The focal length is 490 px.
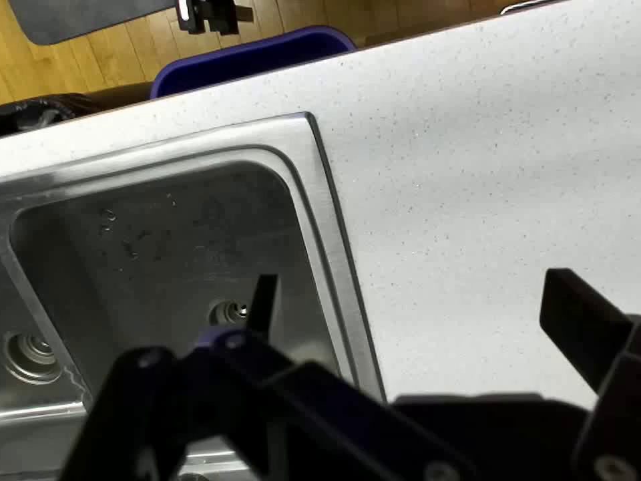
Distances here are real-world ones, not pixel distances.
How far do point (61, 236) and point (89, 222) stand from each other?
0.04m

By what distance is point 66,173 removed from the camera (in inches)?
21.41

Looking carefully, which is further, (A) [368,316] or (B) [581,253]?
(A) [368,316]

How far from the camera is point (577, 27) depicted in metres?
0.44

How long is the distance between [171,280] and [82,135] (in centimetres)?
27.1

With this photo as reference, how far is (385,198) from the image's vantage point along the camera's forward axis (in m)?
0.52

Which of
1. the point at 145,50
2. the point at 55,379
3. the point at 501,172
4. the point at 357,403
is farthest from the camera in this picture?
the point at 145,50

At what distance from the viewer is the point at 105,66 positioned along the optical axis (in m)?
1.45

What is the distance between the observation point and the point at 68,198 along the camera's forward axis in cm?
56.5

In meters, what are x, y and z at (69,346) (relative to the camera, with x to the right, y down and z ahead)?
(-0.343, 0.144, 0.668)

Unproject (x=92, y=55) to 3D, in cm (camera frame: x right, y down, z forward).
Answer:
(-67.1, -54.6, 144.3)

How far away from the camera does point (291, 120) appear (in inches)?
19.40

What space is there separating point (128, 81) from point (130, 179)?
3.493ft

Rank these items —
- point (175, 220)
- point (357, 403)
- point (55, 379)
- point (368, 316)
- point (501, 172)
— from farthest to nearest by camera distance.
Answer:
point (55, 379), point (175, 220), point (368, 316), point (501, 172), point (357, 403)

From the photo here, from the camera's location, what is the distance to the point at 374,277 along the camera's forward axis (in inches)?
22.17

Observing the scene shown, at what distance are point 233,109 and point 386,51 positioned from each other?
16.3 cm

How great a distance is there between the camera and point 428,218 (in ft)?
1.73

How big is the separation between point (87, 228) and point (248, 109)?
347 millimetres

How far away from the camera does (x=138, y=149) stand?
1.727 feet

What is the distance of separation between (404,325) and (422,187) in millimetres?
172

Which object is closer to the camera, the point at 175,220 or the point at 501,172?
the point at 501,172

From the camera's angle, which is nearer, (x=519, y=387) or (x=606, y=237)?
(x=606, y=237)

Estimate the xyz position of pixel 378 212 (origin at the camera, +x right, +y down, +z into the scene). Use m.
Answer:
(0.063, -0.030, 0.531)
